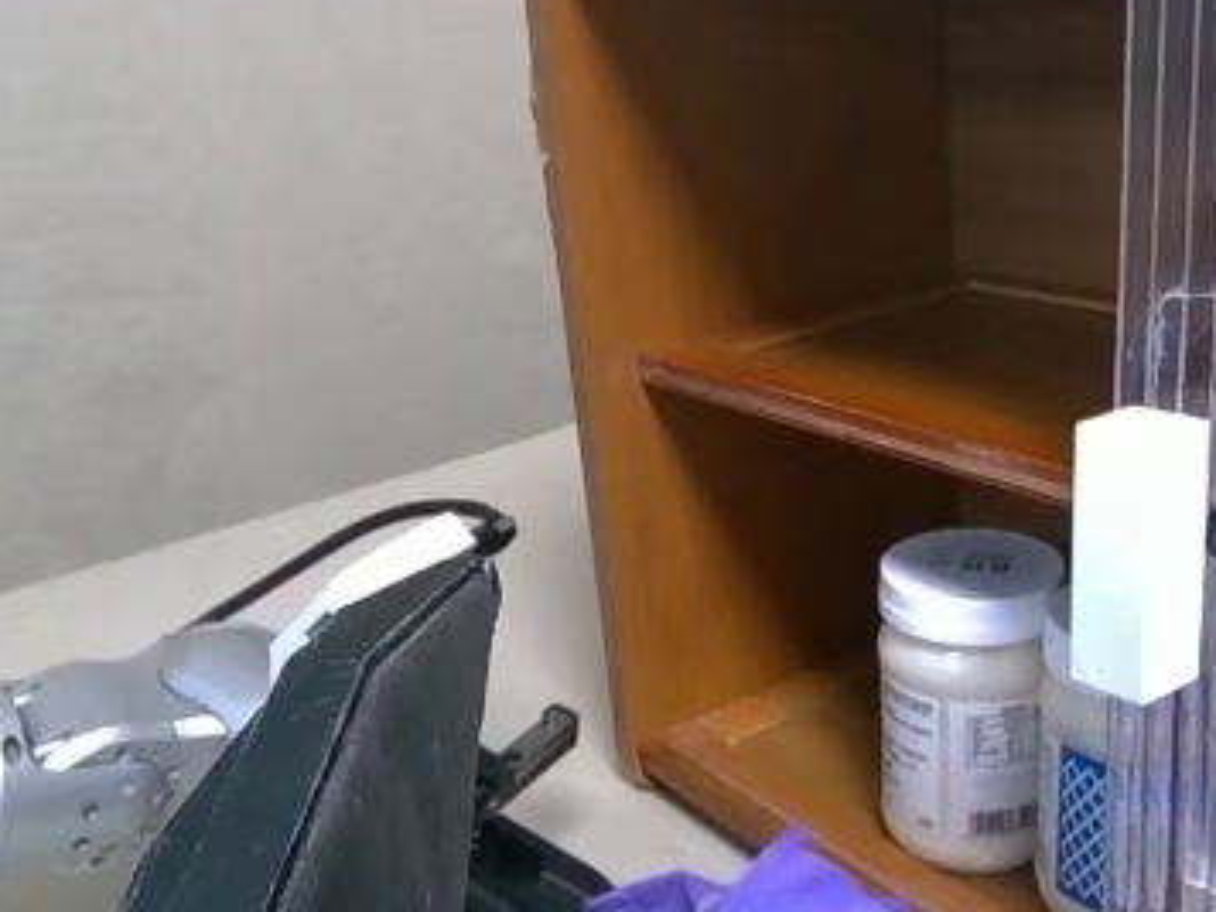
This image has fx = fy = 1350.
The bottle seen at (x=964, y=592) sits 353 millimeters from the camera.
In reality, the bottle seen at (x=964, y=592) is 42 millimeters wide.
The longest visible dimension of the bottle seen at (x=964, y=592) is 93 millimeters.
